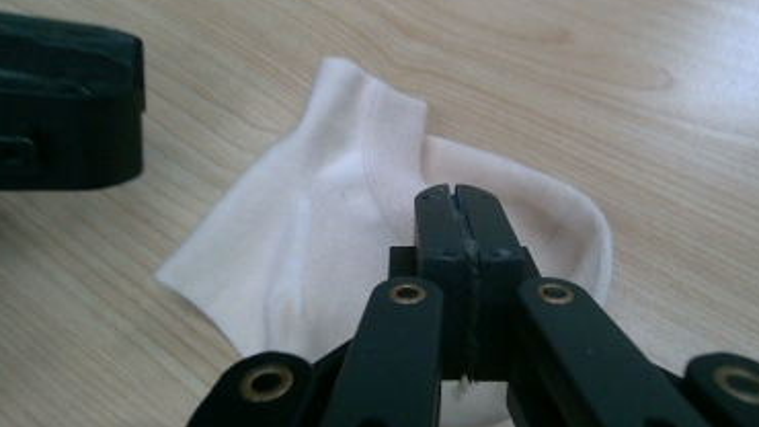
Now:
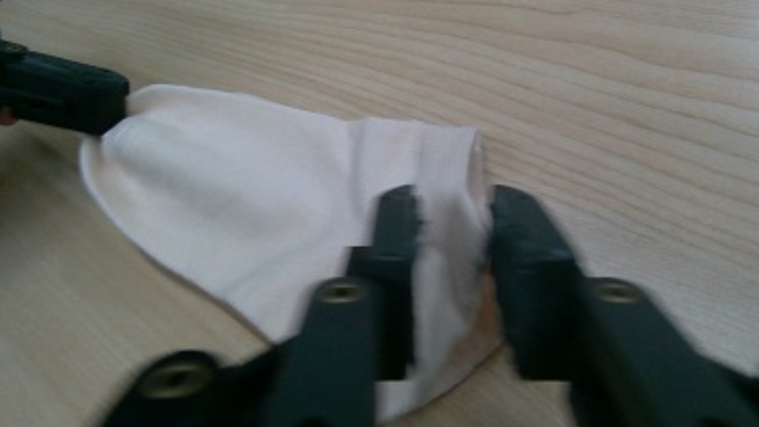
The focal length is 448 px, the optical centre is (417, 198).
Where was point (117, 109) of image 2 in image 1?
moved
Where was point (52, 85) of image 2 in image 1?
moved
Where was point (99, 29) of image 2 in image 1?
out of view
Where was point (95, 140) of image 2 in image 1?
moved
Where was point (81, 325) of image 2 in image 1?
out of view
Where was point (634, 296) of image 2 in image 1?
on the gripper
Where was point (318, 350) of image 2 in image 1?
on the gripper
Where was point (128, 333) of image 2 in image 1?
out of view
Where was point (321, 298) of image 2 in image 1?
on the gripper
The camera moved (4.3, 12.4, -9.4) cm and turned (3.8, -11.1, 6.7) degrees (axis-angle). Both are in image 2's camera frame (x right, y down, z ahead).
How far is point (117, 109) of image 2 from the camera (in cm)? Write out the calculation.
Match in image 1: it moved, so can't triangulate
Depth by eye ≈ 19.5 cm
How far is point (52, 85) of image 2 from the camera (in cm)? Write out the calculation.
Match in image 1: it moved, so can't triangulate
Depth by eye ≈ 18.2 cm
